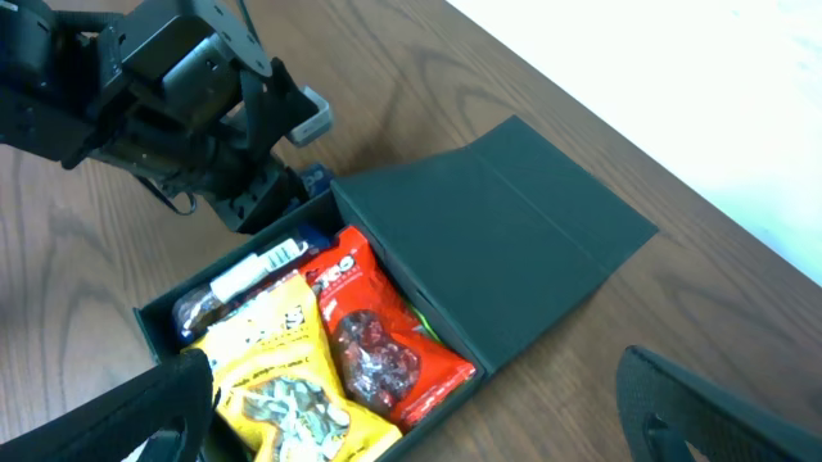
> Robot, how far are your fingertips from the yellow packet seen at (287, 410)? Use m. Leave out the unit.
0.232
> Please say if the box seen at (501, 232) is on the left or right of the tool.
right
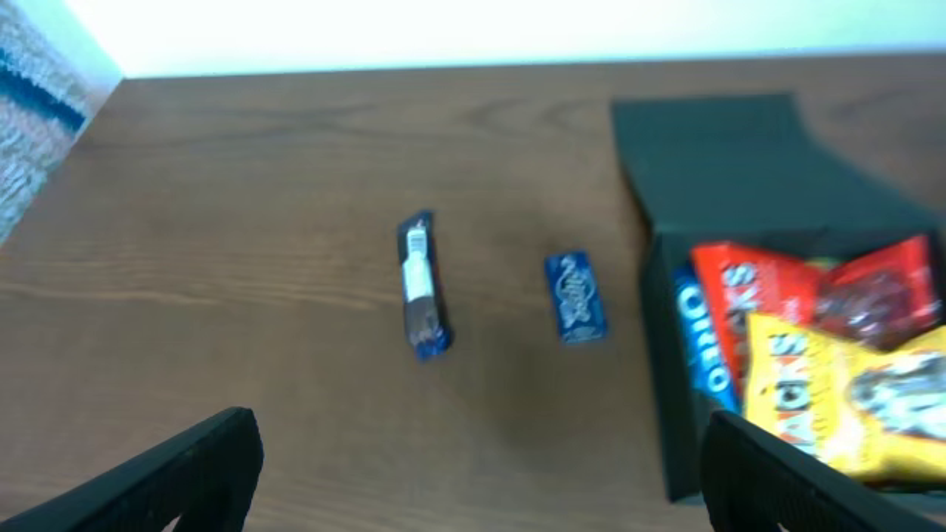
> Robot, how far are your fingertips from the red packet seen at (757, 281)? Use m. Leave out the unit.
0.326
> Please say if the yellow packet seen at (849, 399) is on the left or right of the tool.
right
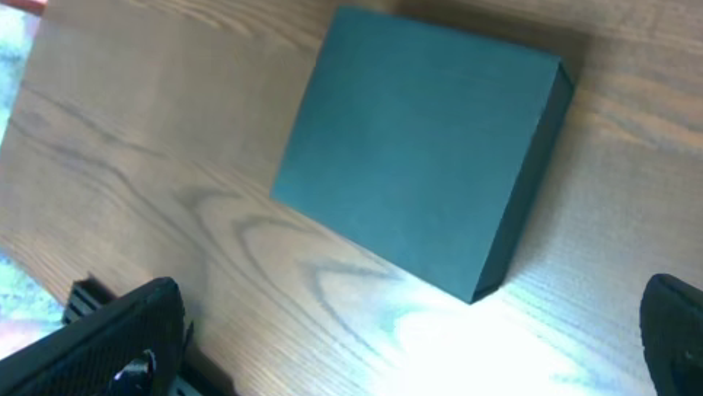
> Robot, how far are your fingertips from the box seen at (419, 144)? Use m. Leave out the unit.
0.266
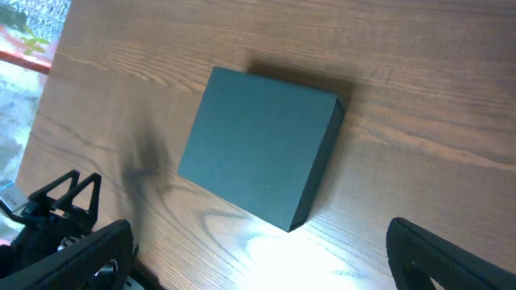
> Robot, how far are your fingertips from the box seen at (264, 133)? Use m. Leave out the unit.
0.267
